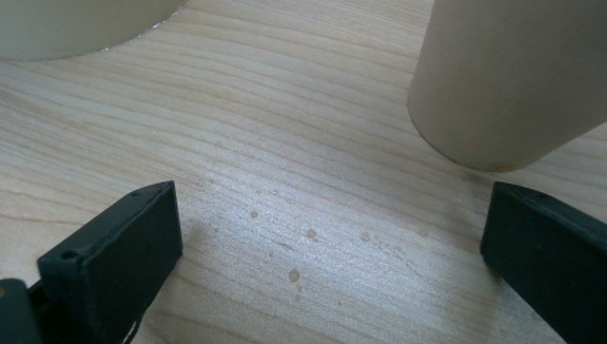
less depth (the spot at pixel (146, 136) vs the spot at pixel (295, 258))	the spot at pixel (295, 258)
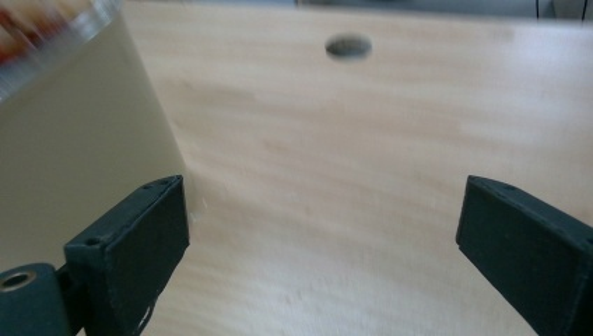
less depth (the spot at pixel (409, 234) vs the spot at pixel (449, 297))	the spot at pixel (449, 297)
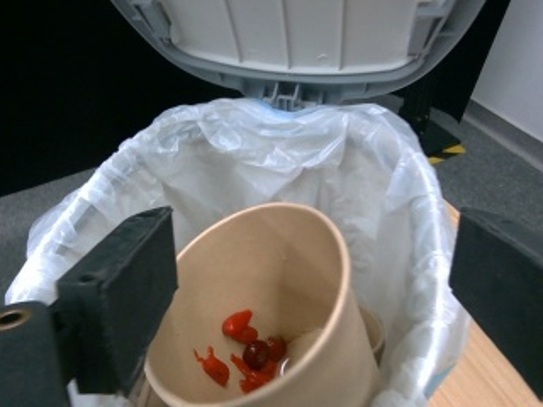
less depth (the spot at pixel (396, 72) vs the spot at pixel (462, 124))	the spot at pixel (396, 72)
